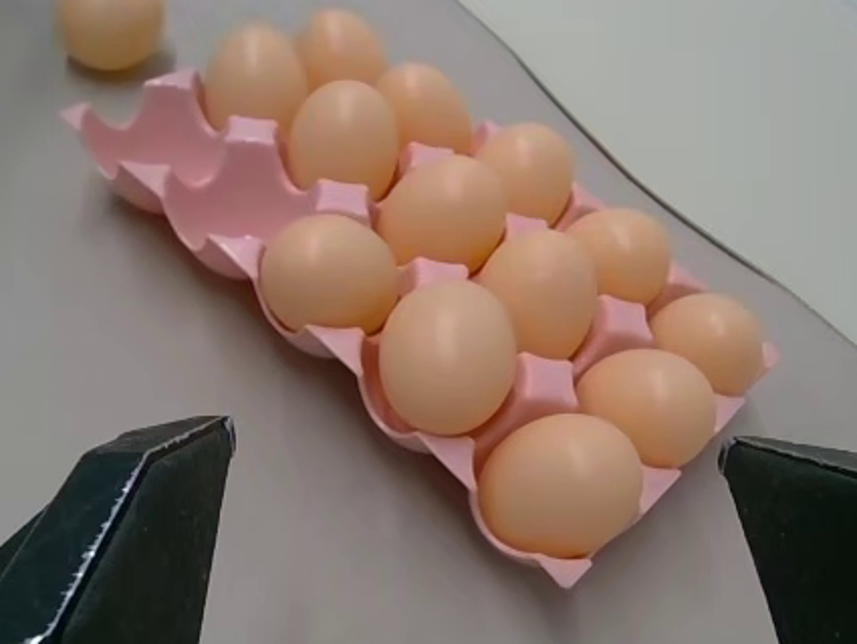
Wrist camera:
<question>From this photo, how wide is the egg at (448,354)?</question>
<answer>3.7 centimeters</answer>
